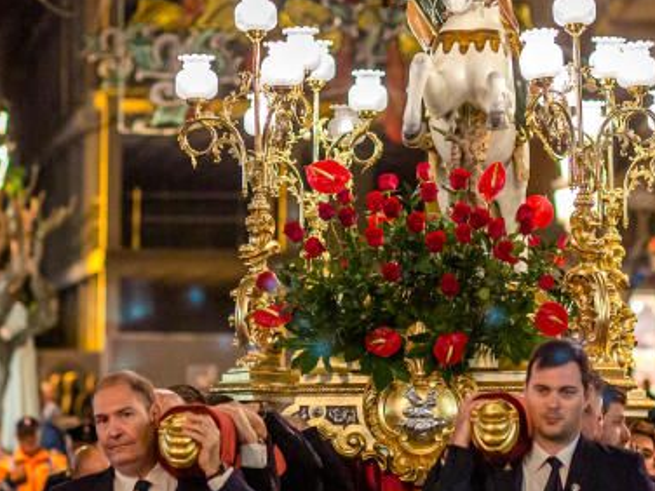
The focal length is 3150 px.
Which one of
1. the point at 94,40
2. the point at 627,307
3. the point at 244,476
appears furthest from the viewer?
the point at 94,40

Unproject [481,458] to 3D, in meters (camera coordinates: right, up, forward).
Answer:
(0.49, -0.68, 10.00)

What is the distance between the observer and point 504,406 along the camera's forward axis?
9833 mm

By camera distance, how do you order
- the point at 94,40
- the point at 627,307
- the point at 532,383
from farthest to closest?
the point at 94,40, the point at 627,307, the point at 532,383

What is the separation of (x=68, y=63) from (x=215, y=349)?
8.55 metres

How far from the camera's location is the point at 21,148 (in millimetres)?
78444

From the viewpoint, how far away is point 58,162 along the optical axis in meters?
73.8

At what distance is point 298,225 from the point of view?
15386 mm

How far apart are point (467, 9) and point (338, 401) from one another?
2.38 metres

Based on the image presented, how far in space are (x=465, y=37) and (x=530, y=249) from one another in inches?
65.2

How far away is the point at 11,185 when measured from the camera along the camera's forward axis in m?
46.9

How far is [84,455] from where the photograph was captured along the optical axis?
1819 cm

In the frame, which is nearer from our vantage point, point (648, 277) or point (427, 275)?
point (427, 275)

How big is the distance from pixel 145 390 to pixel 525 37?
669 centimetres

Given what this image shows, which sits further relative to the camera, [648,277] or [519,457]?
[648,277]

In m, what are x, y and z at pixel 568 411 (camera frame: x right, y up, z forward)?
(0.74, -0.51, 9.64)

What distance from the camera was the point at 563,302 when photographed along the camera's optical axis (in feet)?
46.4

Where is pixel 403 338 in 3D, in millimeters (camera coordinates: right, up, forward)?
(323, -397, 13427)

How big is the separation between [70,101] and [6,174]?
25.9m

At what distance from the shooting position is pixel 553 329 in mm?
13486

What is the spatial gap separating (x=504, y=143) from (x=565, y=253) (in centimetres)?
70

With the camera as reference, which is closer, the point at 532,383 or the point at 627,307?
the point at 532,383

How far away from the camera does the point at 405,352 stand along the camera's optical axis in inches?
528
